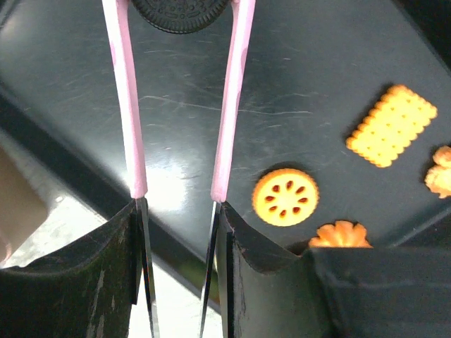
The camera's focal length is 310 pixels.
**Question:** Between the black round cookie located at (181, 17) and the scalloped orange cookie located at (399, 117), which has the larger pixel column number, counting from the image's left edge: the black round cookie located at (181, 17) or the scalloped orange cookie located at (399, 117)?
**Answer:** the scalloped orange cookie

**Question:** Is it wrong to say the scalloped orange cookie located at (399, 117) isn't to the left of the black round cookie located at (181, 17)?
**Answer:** no

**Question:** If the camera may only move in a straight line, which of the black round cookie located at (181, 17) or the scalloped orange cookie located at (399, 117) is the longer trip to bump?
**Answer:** the scalloped orange cookie

